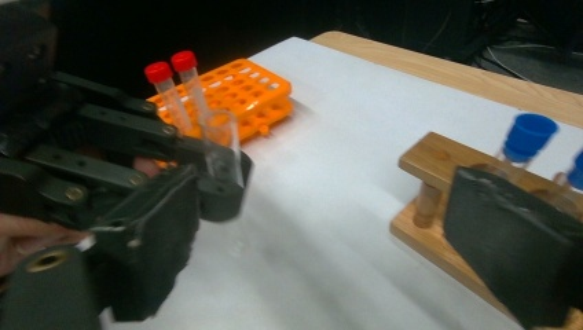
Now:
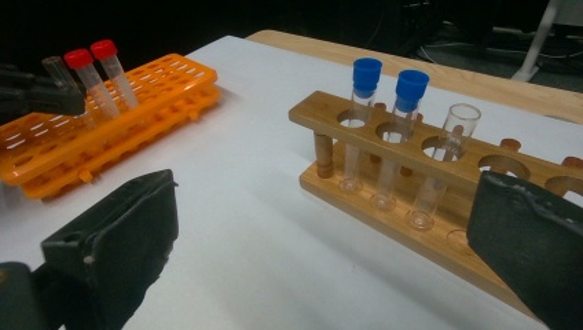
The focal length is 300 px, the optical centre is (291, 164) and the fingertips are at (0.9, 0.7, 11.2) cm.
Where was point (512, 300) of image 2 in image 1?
out of view
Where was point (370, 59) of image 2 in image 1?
[536, 119]
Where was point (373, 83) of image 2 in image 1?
[534, 149]
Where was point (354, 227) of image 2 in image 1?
[458, 294]
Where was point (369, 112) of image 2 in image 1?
[517, 175]
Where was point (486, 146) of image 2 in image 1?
out of view
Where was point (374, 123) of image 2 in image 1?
[522, 188]
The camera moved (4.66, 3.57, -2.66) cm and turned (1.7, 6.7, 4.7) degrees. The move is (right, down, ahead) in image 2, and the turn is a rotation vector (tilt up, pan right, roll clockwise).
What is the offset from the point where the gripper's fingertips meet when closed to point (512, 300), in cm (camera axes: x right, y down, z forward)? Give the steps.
Match in image 1: out of view, so can't triangulate
Depth ≈ 17.9 cm
Right of the camera = (x - centre x) * depth / focal length = (512 - 291) * 17.9 / 300 = 13.2 cm
Down from the camera = (y - centre y) * depth / focal length = (300 - 164) * 17.9 / 300 = 8.1 cm
Offset = (right, down, depth) - fingertips = (13.2, 8.1, 17.9) - (0.9, 0.7, 11.2) = (12.3, 7.4, 6.7) cm
Between the fingers? no
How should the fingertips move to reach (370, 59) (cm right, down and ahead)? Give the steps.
Match in image 1: (536, 119)
Lens distortion: small
Without the rotation = (536, 119) rotated by (-1.7, -6.7, -4.7) degrees = (478, 114)
Disparity in x = 478 - 370 = 108 px
Pixels from centre = 478 - 291 = 187 px
Depth = (focal length * move right - pixels from centre * move ahead) / disparity = (300 * 4.66 - 187 * (-2.66)) / 108 = (1398 - (-497.42)) / 108 = 1895.42 / 108 = 17.6 cm
Right of the camera = (x - centre x) * depth / focal length = (370 - 291) * 17.6 / 300 = 4.6 cm
Down from the camera = (y - centre y) * depth / focal length = (59 - 164) * 17.6 / 300 = -6.2 cm
Offset = (right, down, depth) - fingertips = (4.6, -6.2, 17.6) - (0.9, 0.7, 11.2) = (3.7, -6.9, 6.4) cm
Between the fingers? no
